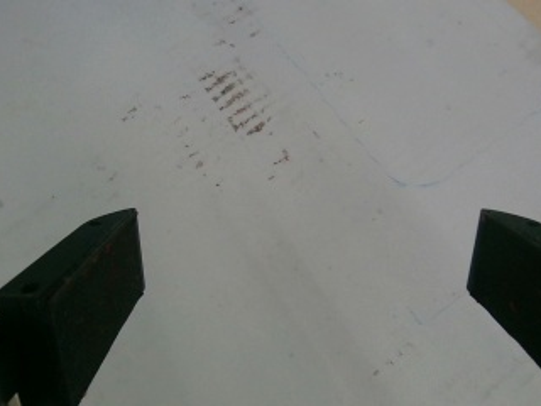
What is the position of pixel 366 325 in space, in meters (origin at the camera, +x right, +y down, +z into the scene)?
(0.065, 0.084, 0.251)

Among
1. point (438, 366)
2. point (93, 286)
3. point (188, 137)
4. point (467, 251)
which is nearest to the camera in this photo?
point (93, 286)

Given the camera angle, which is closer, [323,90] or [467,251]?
[467,251]

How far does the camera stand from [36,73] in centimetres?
31.5

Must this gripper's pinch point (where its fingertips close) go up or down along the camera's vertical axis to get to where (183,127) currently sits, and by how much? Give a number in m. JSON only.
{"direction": "up", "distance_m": 0.067}

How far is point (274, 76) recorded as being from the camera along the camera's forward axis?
312mm

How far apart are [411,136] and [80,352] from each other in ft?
0.932

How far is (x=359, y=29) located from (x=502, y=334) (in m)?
0.269

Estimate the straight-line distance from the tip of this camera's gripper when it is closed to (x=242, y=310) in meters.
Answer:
0.160

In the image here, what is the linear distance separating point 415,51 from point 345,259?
19.6 centimetres

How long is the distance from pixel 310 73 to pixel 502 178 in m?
0.175

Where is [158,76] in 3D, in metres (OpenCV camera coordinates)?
(-0.096, -0.108, 0.313)

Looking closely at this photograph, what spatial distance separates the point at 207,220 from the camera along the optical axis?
0.900ft

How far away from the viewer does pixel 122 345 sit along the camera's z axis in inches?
9.75

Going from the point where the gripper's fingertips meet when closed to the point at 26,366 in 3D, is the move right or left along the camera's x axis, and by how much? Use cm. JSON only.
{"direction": "left", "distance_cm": 5.0}

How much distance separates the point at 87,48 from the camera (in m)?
0.322

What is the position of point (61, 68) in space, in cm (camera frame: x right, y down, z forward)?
(-18.1, -11.7, 31.6)

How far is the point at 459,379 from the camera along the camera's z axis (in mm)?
241

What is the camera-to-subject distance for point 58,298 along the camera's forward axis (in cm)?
6.0

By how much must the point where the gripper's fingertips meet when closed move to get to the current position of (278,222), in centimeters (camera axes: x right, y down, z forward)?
(-0.3, 0.8, 16.1)

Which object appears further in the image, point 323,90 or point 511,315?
point 323,90

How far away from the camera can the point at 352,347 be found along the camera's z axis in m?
0.247

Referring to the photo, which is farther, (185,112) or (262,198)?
(185,112)

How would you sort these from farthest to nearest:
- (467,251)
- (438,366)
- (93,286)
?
(467,251) > (438,366) > (93,286)

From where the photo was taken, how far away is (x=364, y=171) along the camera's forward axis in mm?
286

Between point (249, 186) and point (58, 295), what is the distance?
8.83 inches
